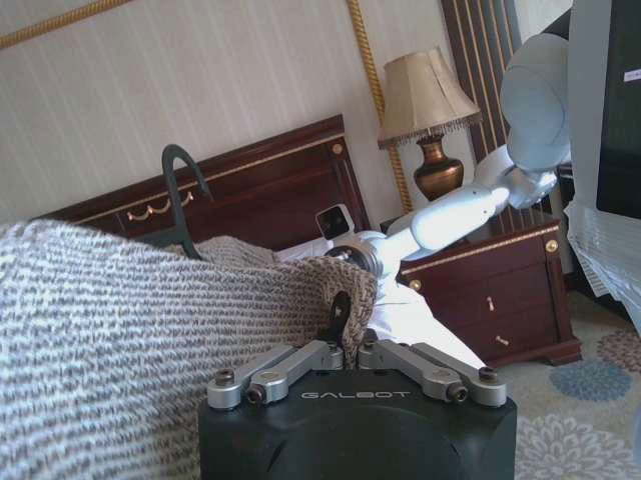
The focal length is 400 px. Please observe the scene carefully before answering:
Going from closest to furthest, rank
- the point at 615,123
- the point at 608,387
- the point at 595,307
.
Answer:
the point at 615,123
the point at 608,387
the point at 595,307

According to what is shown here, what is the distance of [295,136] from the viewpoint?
184.6 cm

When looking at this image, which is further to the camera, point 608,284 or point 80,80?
point 80,80

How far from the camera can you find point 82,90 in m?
1.862

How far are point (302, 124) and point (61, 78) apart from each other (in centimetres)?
116.1

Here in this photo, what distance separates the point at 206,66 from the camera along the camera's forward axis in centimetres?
183.1

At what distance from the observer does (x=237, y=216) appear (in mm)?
1940

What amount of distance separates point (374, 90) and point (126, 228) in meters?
1.387

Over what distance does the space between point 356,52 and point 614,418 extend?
1730 mm

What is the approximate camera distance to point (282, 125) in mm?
1891

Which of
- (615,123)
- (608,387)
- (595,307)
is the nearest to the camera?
(615,123)

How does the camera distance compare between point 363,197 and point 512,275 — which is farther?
point 363,197

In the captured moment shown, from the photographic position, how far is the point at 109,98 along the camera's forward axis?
187.1cm

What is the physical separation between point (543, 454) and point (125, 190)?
6.605ft

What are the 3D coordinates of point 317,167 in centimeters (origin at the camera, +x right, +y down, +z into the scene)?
(-2.2, -36.9, 187.4)

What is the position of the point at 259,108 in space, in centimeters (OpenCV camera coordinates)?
(-29.9, -65.2, 187.4)

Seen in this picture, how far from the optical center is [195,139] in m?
1.914

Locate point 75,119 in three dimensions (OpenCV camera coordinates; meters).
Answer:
(-1.198, -0.611, 1.895)

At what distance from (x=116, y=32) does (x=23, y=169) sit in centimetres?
83.0

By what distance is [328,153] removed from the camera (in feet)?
6.099

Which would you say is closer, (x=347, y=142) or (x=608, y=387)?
(x=608, y=387)

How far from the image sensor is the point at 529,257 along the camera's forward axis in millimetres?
1454

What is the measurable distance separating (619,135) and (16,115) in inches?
94.83
